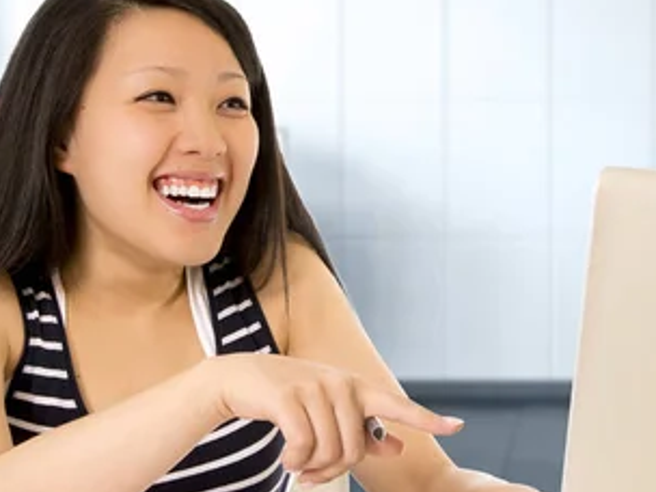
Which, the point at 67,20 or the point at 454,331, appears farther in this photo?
the point at 454,331

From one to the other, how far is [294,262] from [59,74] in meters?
0.28

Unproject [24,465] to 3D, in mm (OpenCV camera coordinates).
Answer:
(-203, 147, 1274)

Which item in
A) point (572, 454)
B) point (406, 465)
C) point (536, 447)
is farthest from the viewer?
point (536, 447)

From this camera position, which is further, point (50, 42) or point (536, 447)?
point (536, 447)

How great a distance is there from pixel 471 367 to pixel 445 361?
0.08 meters

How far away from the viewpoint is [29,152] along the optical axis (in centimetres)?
154

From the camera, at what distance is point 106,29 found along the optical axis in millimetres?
1547

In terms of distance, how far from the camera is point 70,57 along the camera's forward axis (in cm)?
154

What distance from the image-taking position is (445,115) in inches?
218

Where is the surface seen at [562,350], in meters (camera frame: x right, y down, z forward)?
(0.69, 0.31, 5.58)

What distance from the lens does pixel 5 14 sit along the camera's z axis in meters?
5.60

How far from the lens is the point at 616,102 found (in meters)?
5.50

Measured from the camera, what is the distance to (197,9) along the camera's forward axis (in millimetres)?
1591

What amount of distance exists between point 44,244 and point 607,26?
412cm

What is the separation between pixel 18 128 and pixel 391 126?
404 centimetres

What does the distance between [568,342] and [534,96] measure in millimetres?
725

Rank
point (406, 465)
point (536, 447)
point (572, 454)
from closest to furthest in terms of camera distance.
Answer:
point (572, 454) < point (406, 465) < point (536, 447)

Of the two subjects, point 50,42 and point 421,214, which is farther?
point 421,214

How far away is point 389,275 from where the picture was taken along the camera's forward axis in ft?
18.3

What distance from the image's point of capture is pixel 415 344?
18.4 ft

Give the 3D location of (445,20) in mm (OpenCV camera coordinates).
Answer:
(341, -653, 5542)

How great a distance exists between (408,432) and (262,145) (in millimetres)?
285
